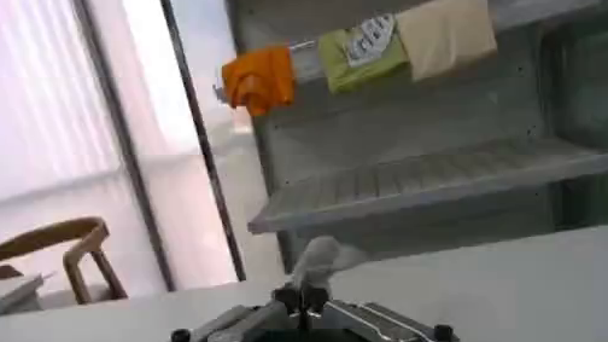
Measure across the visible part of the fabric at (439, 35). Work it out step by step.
Actual size ≈ 19.1 cm
Endpoints: (404, 47), (490, 20)
Size in pixels = √((490 − 404)² + (47 − 20)²) = 90 px
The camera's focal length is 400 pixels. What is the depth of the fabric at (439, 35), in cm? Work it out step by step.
Distance from the camera = focal length × actual size ÷ size in pixels = 400 × 19.1 ÷ 90 = 84.9 cm
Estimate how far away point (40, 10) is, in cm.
173.2
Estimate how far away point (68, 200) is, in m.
1.974
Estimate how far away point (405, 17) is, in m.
0.915
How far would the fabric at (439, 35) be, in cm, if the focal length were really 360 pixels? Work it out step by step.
Distance from the camera = focal length × actual size ÷ size in pixels = 360 × 19.1 ÷ 90 = 76.4 cm
